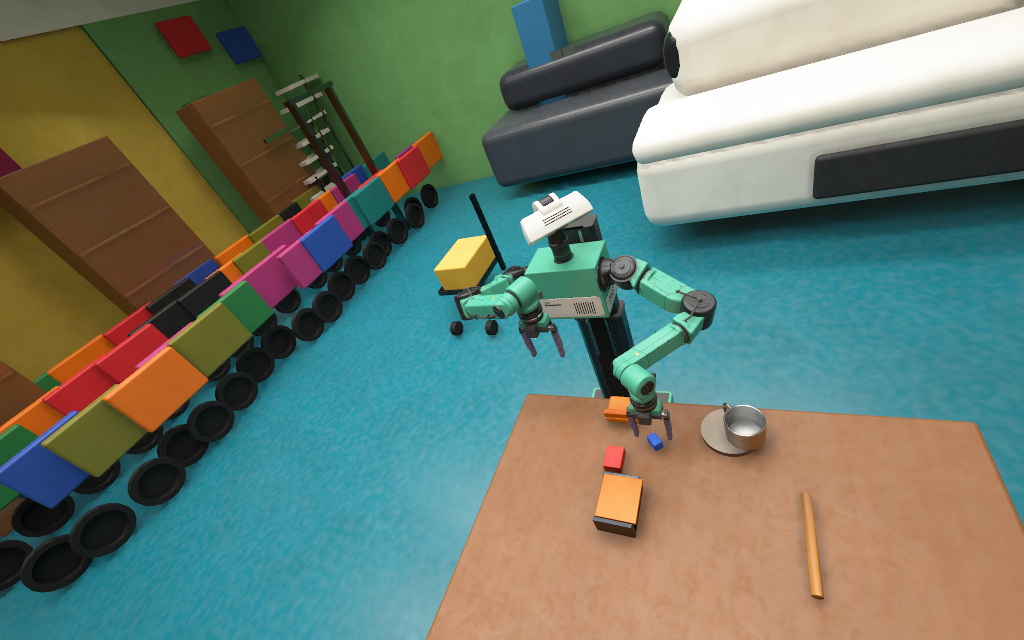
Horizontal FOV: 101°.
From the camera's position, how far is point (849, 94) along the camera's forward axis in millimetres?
2301

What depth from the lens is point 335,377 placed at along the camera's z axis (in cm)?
369.0

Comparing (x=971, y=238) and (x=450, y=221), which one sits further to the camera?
(x=450, y=221)

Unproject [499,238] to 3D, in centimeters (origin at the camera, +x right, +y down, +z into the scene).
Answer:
(-13.7, -89.5, 465.6)

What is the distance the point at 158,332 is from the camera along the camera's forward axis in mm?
3939

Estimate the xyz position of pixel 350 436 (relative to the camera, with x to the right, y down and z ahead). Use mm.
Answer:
(-1154, 832, 3028)

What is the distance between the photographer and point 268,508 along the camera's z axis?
9.099 ft

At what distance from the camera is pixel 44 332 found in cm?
443.5

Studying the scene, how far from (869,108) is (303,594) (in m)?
3.963

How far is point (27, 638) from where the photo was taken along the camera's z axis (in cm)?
265.5

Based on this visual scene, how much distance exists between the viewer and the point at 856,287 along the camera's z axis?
2453 millimetres

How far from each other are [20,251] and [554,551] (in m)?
6.158

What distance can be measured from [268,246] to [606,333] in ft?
15.017

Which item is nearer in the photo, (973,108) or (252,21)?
(973,108)

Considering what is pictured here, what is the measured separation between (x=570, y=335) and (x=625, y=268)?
1744 millimetres

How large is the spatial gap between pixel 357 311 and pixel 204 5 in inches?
200.60

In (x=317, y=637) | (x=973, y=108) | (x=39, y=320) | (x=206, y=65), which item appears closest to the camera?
(x=317, y=637)

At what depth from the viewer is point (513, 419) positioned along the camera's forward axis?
8.567 feet

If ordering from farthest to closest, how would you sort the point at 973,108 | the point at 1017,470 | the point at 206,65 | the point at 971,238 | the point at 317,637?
the point at 206,65 → the point at 971,238 → the point at 973,108 → the point at 317,637 → the point at 1017,470

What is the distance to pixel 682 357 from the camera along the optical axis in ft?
8.246

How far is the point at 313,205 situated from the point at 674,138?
4429mm

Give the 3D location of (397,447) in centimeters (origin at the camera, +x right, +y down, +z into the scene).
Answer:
(-75.1, 83.6, 278.0)

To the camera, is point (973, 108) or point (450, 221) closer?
point (973, 108)
